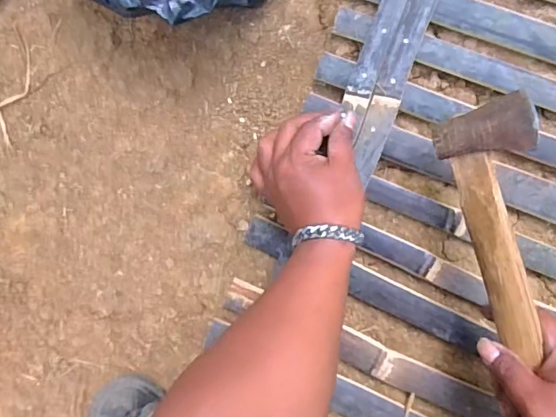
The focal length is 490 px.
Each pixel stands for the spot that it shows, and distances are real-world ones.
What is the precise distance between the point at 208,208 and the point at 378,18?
26.2 centimetres

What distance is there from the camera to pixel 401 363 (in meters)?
0.497

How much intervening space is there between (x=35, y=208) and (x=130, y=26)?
0.223 metres

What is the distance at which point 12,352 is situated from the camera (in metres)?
0.577

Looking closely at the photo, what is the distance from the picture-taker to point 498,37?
1.471ft

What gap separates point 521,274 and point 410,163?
149 millimetres

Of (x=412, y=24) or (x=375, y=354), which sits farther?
(x=375, y=354)

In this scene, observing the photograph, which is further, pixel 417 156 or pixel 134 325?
pixel 134 325

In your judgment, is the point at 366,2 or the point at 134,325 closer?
the point at 366,2

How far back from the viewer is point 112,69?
527mm

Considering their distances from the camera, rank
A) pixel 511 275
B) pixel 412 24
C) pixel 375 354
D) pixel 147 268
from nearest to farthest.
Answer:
pixel 511 275 < pixel 412 24 < pixel 375 354 < pixel 147 268

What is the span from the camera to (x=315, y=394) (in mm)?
324

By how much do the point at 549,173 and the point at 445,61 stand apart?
0.148 meters

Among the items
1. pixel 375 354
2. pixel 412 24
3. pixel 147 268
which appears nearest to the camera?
pixel 412 24

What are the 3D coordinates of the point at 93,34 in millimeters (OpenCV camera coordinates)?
(-197, -189, 524)

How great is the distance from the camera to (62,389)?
576mm

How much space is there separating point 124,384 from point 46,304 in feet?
0.406

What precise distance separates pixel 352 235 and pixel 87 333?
12.95 inches

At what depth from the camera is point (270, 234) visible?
1.690 ft

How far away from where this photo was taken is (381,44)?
0.461 meters

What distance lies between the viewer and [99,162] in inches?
21.35

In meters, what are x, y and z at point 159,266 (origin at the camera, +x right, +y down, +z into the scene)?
(-0.127, 0.060, 0.549)

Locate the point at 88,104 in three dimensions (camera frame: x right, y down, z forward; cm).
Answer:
(-20.4, -11.4, 53.5)
